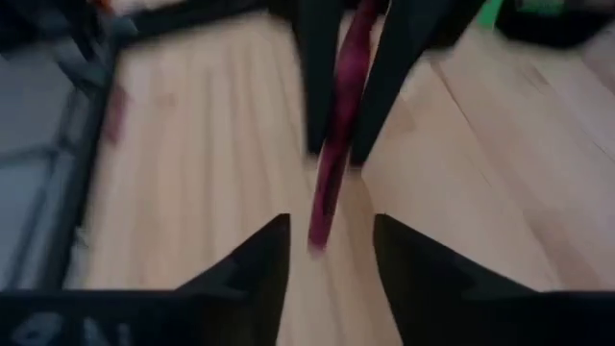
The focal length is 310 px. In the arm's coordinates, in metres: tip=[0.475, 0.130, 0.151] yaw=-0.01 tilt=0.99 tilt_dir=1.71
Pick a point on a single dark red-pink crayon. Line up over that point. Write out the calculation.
Single dark red-pink crayon: at (335, 135)
Going straight down, the gripper lands at: (368, 316)
Gap right in the picture ≈ 0.005 m (as if seen from straight overhead; perspective puts the point's pixel left of the landing spot)
Gap up in the picture ≈ 0.015 m
Picture right, in the arm's axes = (cos(yaw), sin(yaw)) = (cos(-0.01), sin(-0.01)) = (1.000, -0.010)
Picture up, in the arm's axes = (-sin(yaw), cos(yaw)) = (0.010, 1.000)
Move = gap right × picture right + gap up × picture up = 0.005 × (1.000, -0.010) + 0.015 × (0.010, 1.000) = (0.005, 0.015) m
Goal = tip + move = (0.475, 0.130) + (0.005, 0.015) = (0.480, 0.145) m
Distance to move = √(0.005² + 0.015²) = 0.016 m
Lined up before the move (within 0.02 m)? 0.016 < 0.02, so yes
